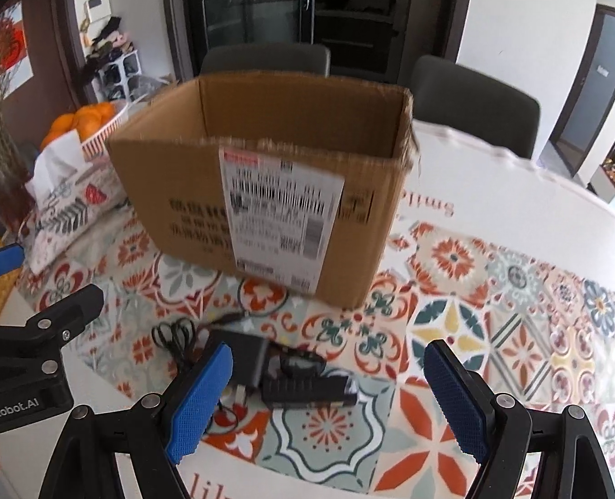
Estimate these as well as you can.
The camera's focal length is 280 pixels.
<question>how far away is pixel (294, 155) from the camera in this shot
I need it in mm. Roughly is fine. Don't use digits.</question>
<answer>One hundred thirty-nine millimetres.</answer>
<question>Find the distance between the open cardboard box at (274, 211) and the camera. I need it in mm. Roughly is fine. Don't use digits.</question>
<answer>One hundred seventy-seven millimetres.</answer>
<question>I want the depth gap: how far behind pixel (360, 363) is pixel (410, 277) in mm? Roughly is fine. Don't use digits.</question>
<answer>Fifty-two millimetres.</answer>
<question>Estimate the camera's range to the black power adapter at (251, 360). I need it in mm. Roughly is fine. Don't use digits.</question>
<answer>One hundred ninety-six millimetres.</answer>
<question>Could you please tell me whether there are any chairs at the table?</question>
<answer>Yes, there are dark chairs at the far side of the table.</answer>
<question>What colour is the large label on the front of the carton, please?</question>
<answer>The label is mostly white.</answer>
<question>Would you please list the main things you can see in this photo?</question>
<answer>I can see a cardboard box, a white label, some black electronic items with cables, orange fruit, dark chairs, and a table with a patterned covering.</answer>
